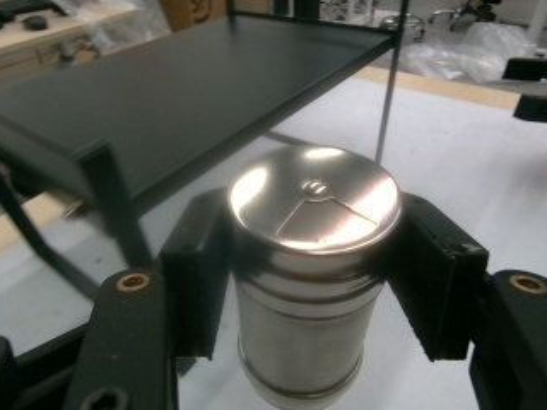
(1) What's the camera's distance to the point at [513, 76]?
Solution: The camera is 40.9 cm from the point at [513, 76].
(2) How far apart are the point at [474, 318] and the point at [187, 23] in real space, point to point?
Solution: Around 258.6 cm, point to point.
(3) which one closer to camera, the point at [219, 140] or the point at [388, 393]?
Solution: I'd say the point at [219, 140].
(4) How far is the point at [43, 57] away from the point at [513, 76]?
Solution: It comes to 171.4 cm.
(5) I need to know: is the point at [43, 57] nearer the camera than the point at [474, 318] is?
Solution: No
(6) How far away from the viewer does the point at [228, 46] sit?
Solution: Somewhere near 34.2 cm.
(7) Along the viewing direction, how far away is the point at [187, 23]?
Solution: Looks like 230.9 cm.
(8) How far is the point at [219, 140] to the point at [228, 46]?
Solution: Around 17.6 cm.
